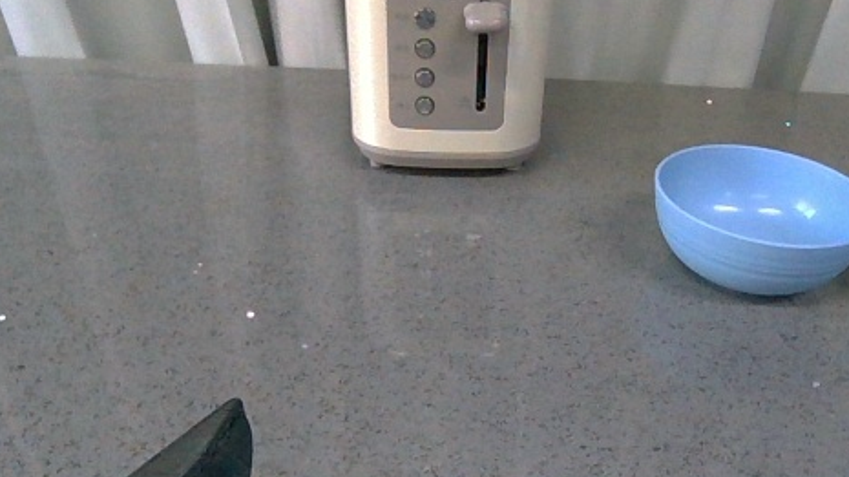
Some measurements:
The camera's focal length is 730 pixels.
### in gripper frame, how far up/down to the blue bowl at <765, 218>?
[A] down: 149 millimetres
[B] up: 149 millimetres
[A]

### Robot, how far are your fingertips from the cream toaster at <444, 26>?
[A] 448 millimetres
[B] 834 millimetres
[A]

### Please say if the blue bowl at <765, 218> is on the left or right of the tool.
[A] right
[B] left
[A]

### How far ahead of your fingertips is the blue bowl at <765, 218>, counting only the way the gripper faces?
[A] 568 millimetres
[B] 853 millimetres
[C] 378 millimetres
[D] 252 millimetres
[C]

